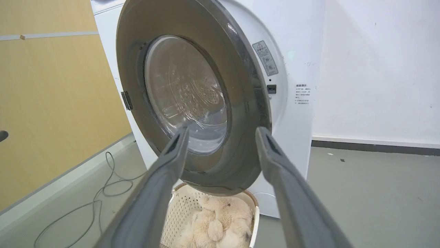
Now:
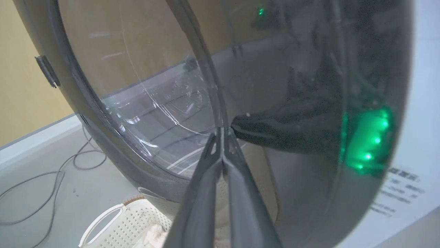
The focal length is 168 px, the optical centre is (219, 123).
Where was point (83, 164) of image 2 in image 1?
[113, 192]
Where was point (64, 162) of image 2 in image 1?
[96, 194]
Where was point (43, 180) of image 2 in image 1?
[81, 211]
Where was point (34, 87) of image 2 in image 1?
[66, 135]
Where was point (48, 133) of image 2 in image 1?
[74, 176]
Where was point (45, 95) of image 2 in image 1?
[74, 141]
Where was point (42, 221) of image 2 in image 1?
[91, 239]
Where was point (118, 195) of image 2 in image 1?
hidden
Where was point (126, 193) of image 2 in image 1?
hidden
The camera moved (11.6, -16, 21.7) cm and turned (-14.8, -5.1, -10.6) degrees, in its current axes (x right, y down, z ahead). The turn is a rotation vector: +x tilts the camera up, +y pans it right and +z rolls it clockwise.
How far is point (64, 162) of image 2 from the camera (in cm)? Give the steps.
In image 1: (96, 194)
Lens distortion: too large to triangulate
Depth by eye ≈ 74.2 cm
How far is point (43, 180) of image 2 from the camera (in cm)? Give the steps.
In image 1: (81, 211)
Lens distortion: too large to triangulate
Depth by eye ≈ 67.0 cm
